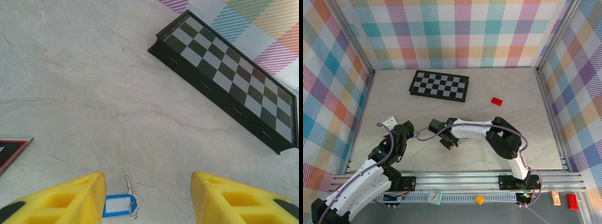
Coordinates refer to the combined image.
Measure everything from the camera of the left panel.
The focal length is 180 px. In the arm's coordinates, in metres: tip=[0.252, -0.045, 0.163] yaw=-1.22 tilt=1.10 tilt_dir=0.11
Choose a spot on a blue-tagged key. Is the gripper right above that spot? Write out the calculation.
Blue-tagged key: at (119, 205)
Spot straight below the gripper: (90, 210)
Error right in the picture ≈ 0.032 m
Error up in the picture ≈ 0.006 m
Picture right, in the arm's axes = (cos(yaw), sin(yaw)) = (cos(-1.22), sin(-1.22)) = (0.344, -0.939)
Picture up, in the arm's axes = (-sin(yaw), cos(yaw)) = (0.939, 0.344)
Move = error right · picture right + error up · picture up = 0.032 · (0.344, -0.939) + 0.006 · (0.939, 0.344) = (0.017, -0.028) m
Target = tip + move = (0.252, -0.045) + (0.017, -0.028) = (0.269, -0.073) m
Length of the move = √(0.017² + (-0.028)²) = 0.033 m
Lined up (within 0.02 m)? 0.033 ≥ 0.02, so no
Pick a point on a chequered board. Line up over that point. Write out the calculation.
Chequered board: at (229, 79)
Spot straight below the gripper: (90, 210)
Error right in the picture ≈ 0.229 m
Error up in the picture ≈ 0.243 m
Picture right, in the arm's axes = (cos(yaw), sin(yaw)) = (cos(-1.22), sin(-1.22)) = (0.344, -0.939)
Picture up, in the arm's axes = (-sin(yaw), cos(yaw)) = (0.939, 0.344)
Move = error right · picture right + error up · picture up = 0.229 · (0.344, -0.939) + 0.243 · (0.939, 0.344) = (0.307, -0.131) m
Target = tip + move = (0.252, -0.045) + (0.307, -0.131) = (0.559, -0.176) m
Length of the move = √(0.307² + (-0.131)²) = 0.334 m
Lined up to begin with (within 0.02 m)? 0.334 ≥ 0.02, so no
